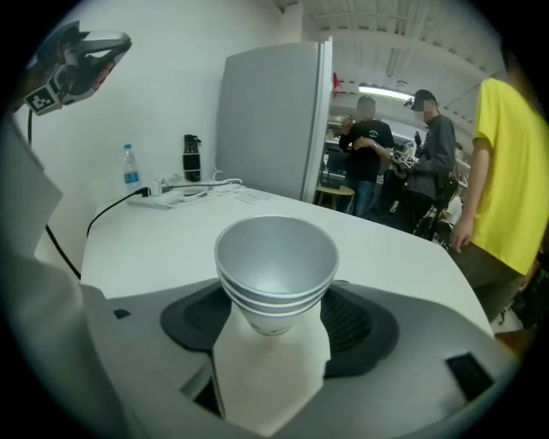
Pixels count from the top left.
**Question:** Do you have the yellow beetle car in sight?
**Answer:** no

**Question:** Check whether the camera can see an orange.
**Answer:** no

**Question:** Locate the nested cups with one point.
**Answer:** (276,267)

